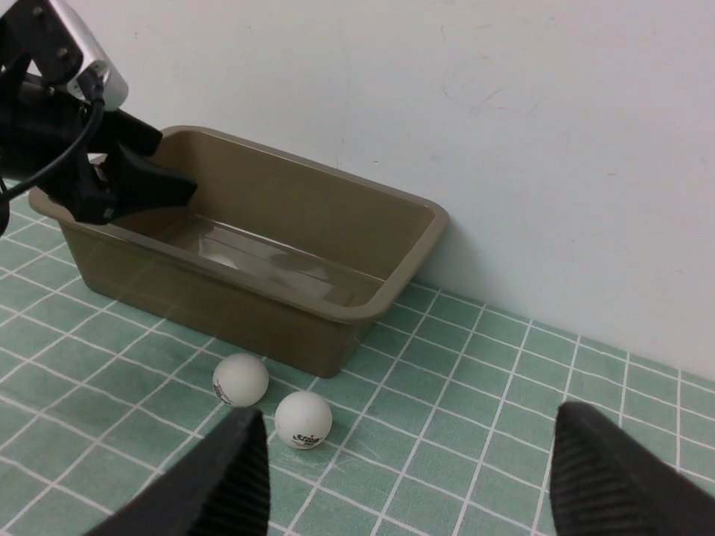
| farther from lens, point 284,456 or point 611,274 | point 611,274 |
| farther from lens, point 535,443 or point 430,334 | point 430,334 |
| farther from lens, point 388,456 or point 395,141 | point 395,141 |
